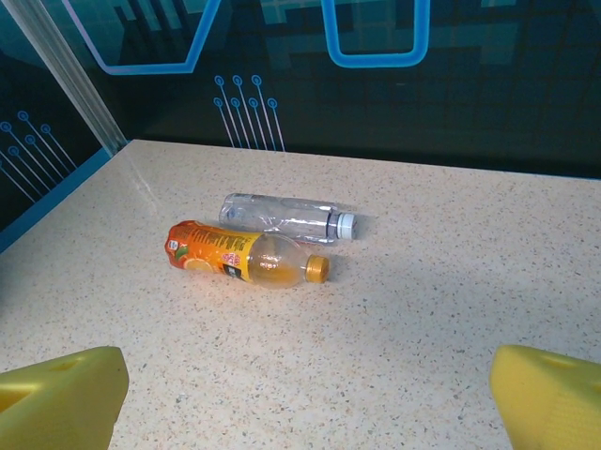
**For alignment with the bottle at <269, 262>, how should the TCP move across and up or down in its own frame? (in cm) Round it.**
left by 4, down by 14

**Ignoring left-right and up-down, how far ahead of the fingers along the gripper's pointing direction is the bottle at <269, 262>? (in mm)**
285

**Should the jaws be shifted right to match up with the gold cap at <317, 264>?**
Yep

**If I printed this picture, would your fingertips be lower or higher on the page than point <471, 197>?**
Lower

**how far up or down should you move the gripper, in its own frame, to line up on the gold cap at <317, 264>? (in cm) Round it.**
down by 14

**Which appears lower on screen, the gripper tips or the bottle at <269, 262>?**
The gripper tips

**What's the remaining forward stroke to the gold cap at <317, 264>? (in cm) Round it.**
27

